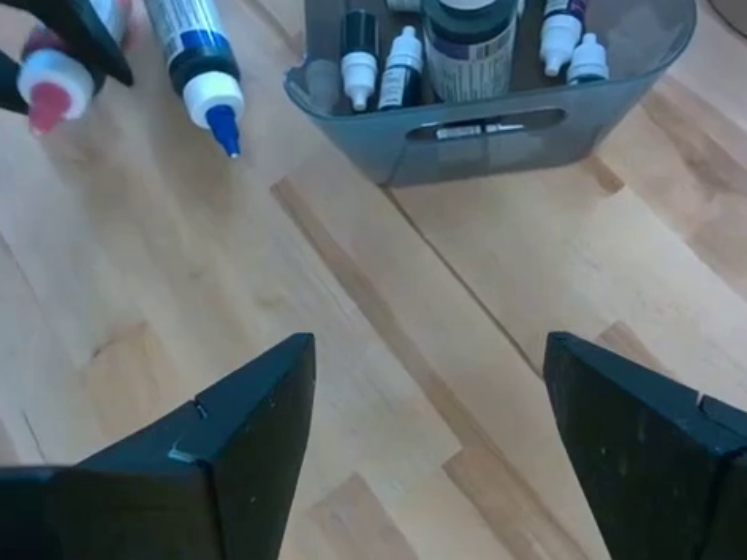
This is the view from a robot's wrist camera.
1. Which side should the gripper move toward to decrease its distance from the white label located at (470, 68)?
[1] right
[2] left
[1]
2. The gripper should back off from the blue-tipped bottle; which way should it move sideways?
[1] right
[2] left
[1]
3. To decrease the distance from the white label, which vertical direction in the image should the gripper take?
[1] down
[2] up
[2]
